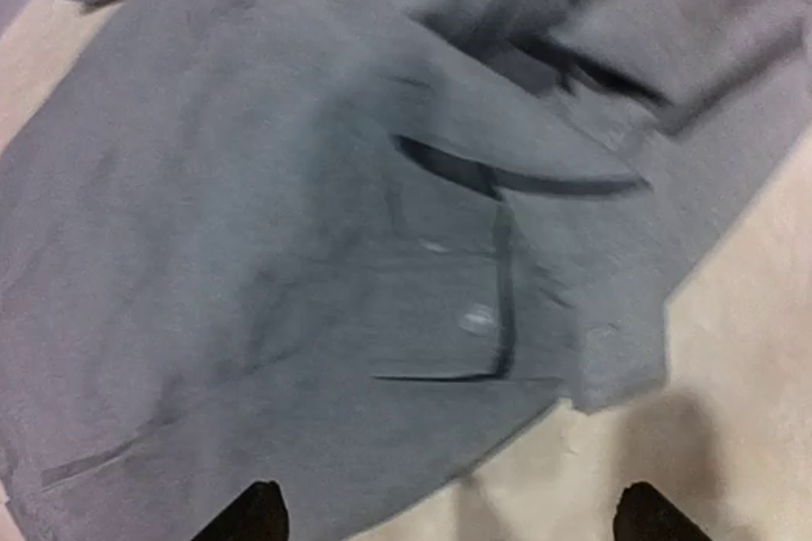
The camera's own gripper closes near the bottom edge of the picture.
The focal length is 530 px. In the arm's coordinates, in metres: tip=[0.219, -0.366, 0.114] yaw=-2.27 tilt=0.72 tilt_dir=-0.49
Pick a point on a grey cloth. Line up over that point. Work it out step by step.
Grey cloth: pixel (385, 168)
Where the gripper would land: (499, 449)
Gap right in the image: about -0.047 m
Gap up in the image: about 0.116 m
Image right, in the arm's axes = (cos(yaw), sin(yaw)) = (cos(-2.27), sin(-2.27)) = (-0.644, -0.765)
Image up, in the arm's axes = (-sin(yaw), cos(yaw)) = (0.765, -0.644)
Move = gap right * image right + gap up * image up = -0.047 * (-0.644, -0.765) + 0.116 * (0.765, -0.644) = (0.119, -0.039) m
Goal = tip + move = (0.219, -0.366) + (0.119, -0.039) = (0.338, -0.405) m
Distance to move = sqrt(0.119^2 + (-0.039)^2) = 0.125 m
Already lined up (within 0.02 m)? 0.125 >= 0.02, so no
